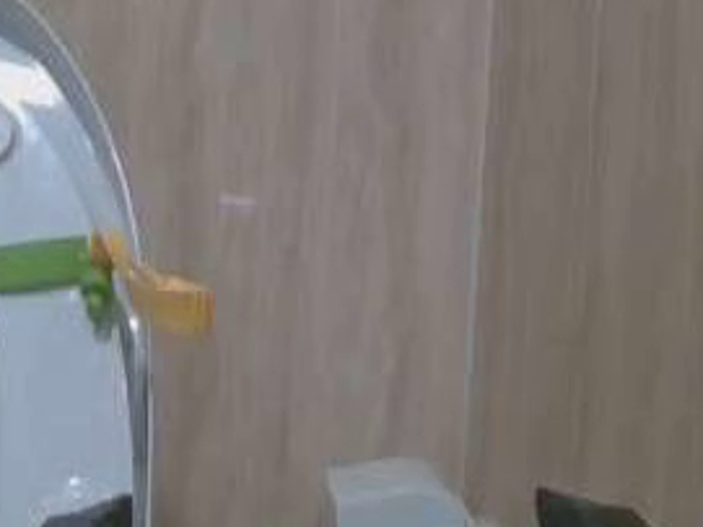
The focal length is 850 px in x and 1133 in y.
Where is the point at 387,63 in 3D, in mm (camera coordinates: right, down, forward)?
(34, -148, 835)

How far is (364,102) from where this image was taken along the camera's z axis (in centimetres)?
82.9

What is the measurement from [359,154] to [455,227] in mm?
107

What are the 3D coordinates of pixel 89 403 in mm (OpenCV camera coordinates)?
(-156, 62, 494)

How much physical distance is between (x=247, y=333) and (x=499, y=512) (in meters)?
0.262

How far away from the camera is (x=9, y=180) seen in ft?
1.706

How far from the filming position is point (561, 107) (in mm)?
718

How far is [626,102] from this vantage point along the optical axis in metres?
0.604

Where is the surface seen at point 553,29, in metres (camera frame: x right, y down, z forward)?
(0.175, -0.153, 0.746)

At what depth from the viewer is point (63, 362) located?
19.61 inches

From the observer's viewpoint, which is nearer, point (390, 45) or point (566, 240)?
point (566, 240)

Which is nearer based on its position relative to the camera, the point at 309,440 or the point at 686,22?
the point at 686,22

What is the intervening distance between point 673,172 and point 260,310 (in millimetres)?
399

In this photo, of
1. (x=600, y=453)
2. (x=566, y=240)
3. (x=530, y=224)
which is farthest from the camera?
(x=530, y=224)

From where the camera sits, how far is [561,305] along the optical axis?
2.250 feet

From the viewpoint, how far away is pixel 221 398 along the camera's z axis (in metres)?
0.791

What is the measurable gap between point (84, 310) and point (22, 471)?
79mm

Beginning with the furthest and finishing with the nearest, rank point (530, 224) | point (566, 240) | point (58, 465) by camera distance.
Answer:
point (530, 224), point (566, 240), point (58, 465)

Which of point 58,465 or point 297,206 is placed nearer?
point 58,465

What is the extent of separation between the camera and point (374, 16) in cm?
83.8

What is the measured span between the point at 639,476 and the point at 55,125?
0.412 m

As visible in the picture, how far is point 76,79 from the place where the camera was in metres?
0.553

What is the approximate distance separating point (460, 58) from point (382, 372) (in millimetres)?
246
